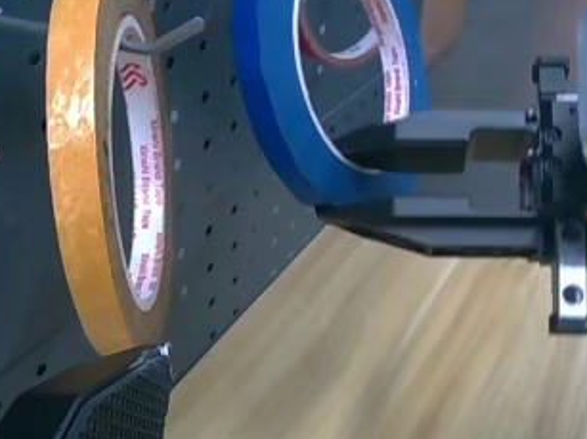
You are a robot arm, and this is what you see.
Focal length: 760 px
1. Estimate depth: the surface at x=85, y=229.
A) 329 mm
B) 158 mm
B
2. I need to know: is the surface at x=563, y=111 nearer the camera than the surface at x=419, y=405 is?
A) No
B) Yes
B
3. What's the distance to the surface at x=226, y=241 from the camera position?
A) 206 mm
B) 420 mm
B
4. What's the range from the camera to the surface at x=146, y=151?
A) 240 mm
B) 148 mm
A
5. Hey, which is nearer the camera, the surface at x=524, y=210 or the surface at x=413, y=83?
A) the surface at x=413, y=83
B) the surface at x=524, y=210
B
